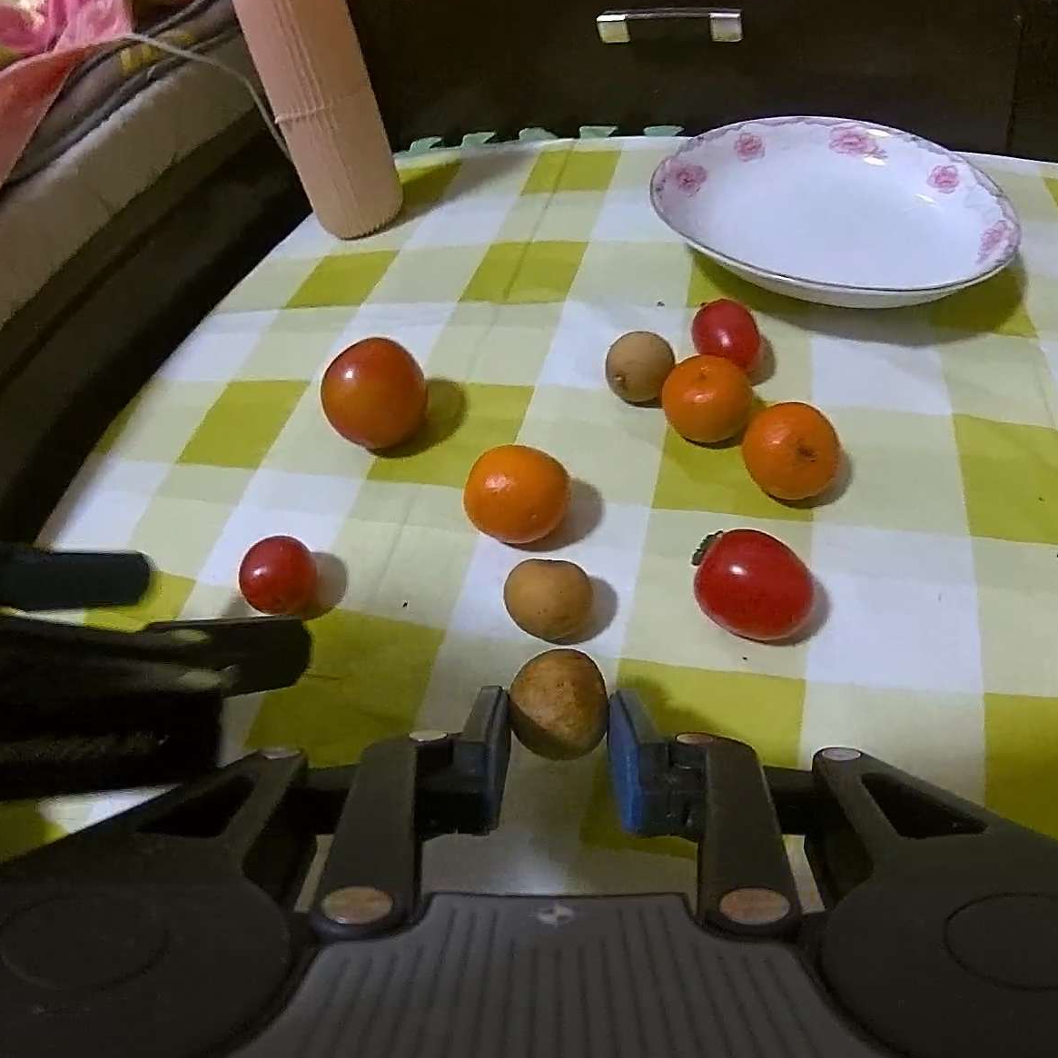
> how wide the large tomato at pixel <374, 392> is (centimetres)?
4.1 centimetres
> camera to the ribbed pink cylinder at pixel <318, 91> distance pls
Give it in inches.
11.5 inches
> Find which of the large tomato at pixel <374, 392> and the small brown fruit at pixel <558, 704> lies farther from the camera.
the large tomato
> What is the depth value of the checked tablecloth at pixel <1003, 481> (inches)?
8.1 inches
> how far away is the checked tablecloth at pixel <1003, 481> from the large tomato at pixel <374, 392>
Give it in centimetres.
23.4 centimetres
